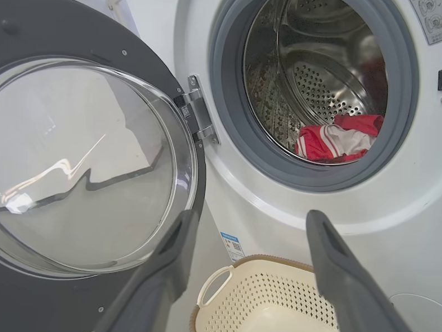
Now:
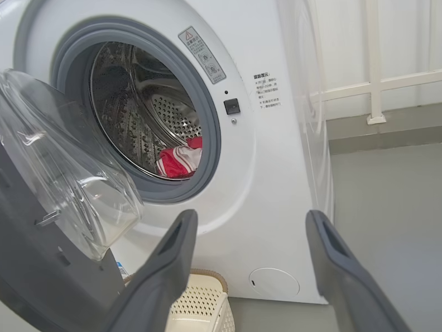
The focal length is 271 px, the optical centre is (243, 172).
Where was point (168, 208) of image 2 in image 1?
[305, 196]
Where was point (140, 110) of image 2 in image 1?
[279, 79]
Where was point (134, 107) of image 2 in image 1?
[274, 75]
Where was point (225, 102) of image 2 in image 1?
[441, 72]
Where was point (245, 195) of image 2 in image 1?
[428, 202]
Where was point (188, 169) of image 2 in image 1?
[335, 154]
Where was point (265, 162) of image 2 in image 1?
out of view
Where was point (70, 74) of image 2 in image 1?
[230, 29]
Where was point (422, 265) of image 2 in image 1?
out of view
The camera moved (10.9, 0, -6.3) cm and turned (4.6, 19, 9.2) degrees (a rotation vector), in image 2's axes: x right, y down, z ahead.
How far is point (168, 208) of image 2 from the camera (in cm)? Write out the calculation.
Match in image 1: (305, 196)
Lens distortion: small
Corrected for the turn = (305, 196) rotated by (-4.6, -19, -9.2) degrees = (219, 215)
Disparity in x = 219 − 168 = 51 px
Pixels from centre = 219 − 243 = -24 px
Depth = (focal length × move right − pixels from centre × move ahead) ÷ disparity = (271 × 10.9 − (-24) × (-6.3)) ÷ 51 = (2953.9 − 151.2) ÷ 51 = 2802.7 ÷ 51 = 55.0 cm
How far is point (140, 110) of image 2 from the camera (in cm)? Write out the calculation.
Match in image 1: (279, 79)
Lens distortion: small
Corrected for the turn = (279, 79) rotated by (-4.6, -19, -9.2) degrees = (175, 104)
Disparity in x = 175 − 140 = 35 px
Pixels from centre = 175 − 243 = -68 px
Depth = (focal length × move right − pixels from centre × move ahead) ÷ disparity = (271 × 10.9 − (-68) × (-6.3)) ÷ 35 = (2953.9 − 428.4) ÷ 35 = 2525.5 ÷ 35 = 72.2 cm
